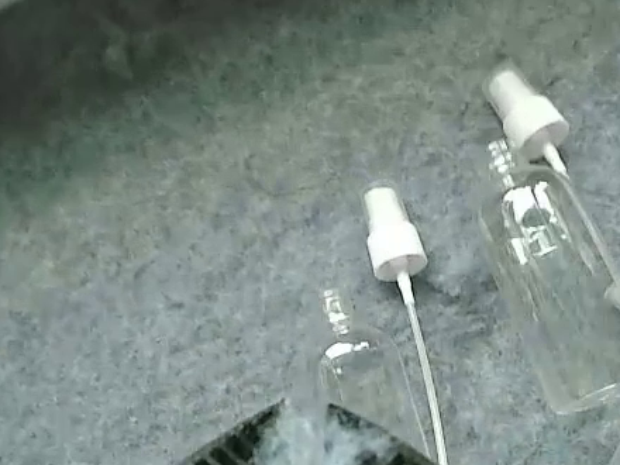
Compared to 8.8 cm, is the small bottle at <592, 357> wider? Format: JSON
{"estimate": false}
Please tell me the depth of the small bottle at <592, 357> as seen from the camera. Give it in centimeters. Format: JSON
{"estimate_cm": 25.1}
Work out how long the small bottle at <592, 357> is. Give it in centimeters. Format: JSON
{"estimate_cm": 11.3}
